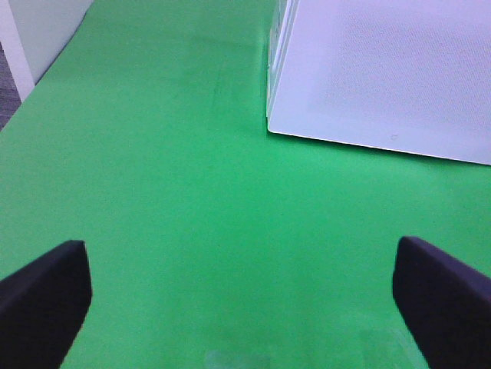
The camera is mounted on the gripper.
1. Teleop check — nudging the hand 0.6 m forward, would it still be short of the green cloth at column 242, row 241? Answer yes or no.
no
